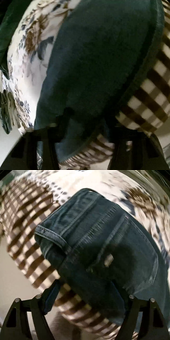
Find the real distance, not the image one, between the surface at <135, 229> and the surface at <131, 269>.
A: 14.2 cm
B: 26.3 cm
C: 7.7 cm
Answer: C
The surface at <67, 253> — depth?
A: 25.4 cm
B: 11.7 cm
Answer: B
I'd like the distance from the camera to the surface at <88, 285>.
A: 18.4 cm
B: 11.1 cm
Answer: B
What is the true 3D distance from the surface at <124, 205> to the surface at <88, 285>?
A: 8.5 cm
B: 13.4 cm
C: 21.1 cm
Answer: C
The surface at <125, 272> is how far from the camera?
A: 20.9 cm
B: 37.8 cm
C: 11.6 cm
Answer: C
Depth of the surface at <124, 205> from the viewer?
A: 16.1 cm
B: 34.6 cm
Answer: A
